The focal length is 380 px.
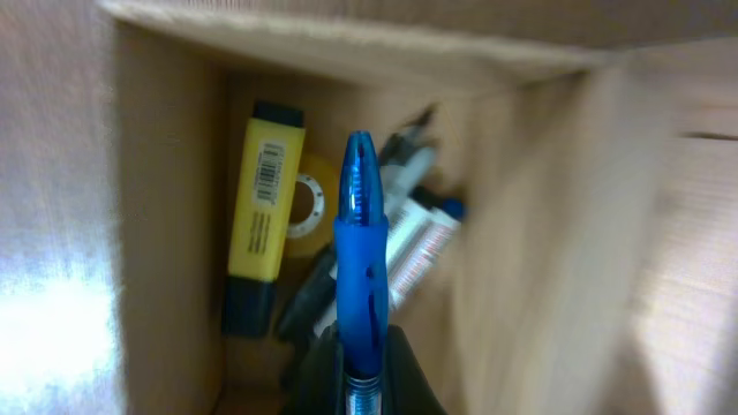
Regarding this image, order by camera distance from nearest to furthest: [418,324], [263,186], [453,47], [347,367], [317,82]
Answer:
1. [347,367]
2. [453,47]
3. [263,186]
4. [317,82]
5. [418,324]

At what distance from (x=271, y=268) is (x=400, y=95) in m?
0.109

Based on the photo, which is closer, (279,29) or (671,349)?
(279,29)

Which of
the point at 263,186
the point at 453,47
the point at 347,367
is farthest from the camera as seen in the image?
the point at 263,186

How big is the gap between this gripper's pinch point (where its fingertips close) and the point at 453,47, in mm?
82

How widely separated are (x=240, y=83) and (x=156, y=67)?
0.233ft

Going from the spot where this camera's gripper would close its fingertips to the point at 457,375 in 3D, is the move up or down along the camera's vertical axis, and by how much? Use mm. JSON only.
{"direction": "down", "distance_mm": 68}

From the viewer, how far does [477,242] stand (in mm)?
202

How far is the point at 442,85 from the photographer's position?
16.9cm

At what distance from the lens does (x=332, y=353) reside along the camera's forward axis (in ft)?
0.248

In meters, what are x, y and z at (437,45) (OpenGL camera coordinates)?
(0.019, 0.043, -0.101)

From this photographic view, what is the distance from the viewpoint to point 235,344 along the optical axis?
0.220 meters

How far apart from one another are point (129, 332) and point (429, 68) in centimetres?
13.4

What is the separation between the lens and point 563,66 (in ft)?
0.359

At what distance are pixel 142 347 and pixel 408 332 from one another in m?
0.145

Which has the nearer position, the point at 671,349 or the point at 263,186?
the point at 263,186

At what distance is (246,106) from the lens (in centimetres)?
19.1

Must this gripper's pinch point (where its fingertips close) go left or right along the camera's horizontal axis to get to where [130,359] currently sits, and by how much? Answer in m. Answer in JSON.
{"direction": "left", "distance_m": 0.076}

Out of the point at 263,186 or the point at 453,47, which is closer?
the point at 453,47

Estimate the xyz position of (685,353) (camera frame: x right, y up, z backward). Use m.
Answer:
(0.177, -0.081, -0.205)

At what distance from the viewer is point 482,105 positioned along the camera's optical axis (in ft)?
0.652

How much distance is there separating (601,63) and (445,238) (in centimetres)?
11.6

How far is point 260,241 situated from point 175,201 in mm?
44

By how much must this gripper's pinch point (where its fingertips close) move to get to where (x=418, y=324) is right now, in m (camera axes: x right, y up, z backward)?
(0.032, -0.036, -0.130)

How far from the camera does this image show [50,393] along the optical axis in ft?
0.740

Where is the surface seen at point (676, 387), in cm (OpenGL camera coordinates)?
(17.5, -10.2, -20.8)

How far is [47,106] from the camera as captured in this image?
19.1 centimetres
